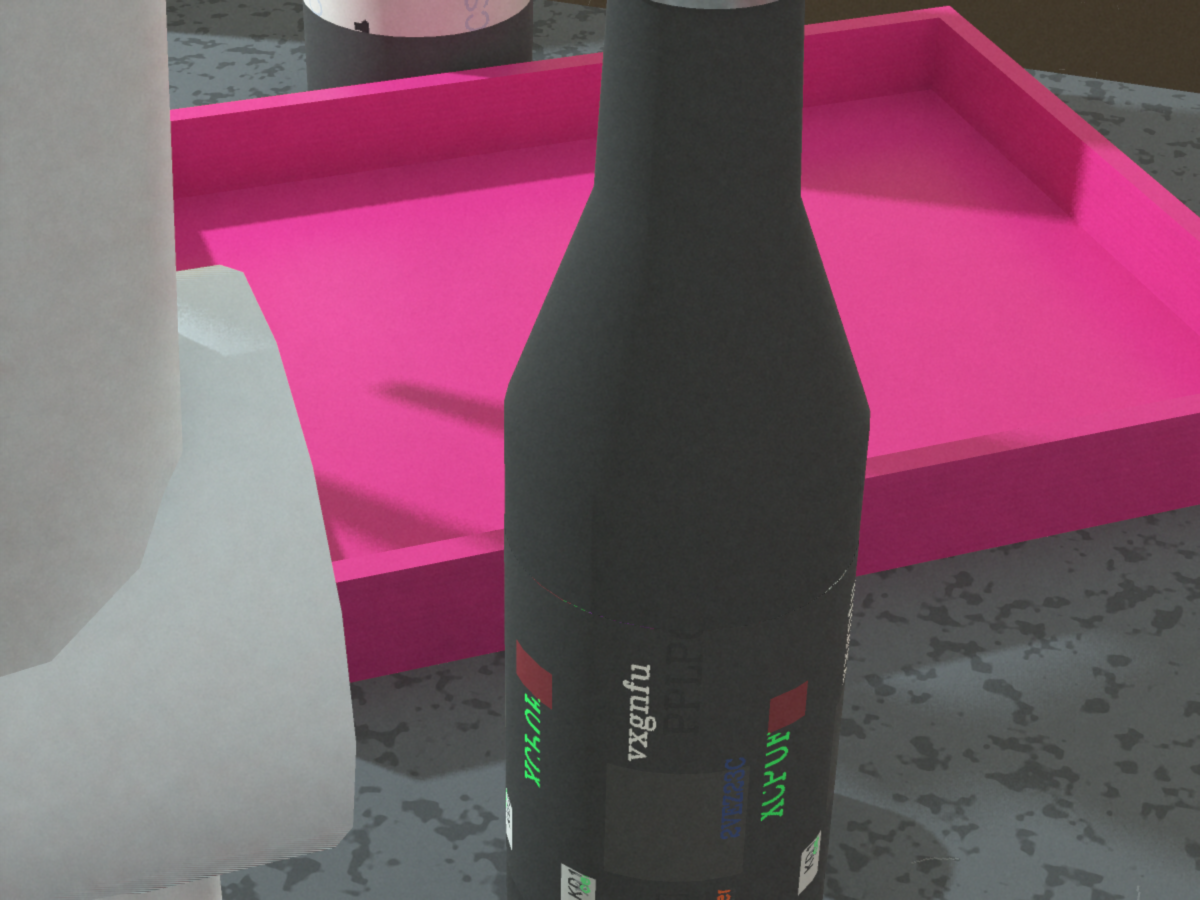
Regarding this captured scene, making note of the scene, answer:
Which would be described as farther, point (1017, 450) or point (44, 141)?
point (1017, 450)

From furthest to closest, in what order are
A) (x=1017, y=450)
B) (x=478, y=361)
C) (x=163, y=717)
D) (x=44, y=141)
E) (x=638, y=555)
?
(x=478, y=361) → (x=1017, y=450) → (x=638, y=555) → (x=163, y=717) → (x=44, y=141)

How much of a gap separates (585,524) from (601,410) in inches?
0.76

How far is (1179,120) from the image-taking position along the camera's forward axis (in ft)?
2.577

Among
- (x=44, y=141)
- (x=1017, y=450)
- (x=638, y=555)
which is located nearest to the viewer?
(x=44, y=141)

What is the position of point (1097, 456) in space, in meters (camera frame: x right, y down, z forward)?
(0.124, 0.002, 0.577)

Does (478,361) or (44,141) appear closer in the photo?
(44,141)

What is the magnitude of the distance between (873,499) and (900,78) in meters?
0.270

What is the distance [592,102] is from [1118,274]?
179 mm

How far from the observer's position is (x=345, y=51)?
0.744 metres

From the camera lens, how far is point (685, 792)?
0.387 m

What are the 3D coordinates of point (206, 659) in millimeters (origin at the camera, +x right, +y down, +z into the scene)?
(-42, 22, 248)

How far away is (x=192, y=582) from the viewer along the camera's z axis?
248mm

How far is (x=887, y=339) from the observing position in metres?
0.658

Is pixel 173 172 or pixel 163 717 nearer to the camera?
pixel 163 717

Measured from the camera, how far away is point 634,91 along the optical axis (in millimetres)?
336

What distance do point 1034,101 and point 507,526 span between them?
0.395m

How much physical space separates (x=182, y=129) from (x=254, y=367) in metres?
0.467

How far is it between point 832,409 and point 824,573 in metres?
0.029

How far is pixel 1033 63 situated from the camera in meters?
2.267

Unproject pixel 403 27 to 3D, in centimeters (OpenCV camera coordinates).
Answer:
(-6.2, -13.3, 73.2)

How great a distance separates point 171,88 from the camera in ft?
2.597

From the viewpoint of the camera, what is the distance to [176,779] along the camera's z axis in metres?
0.252
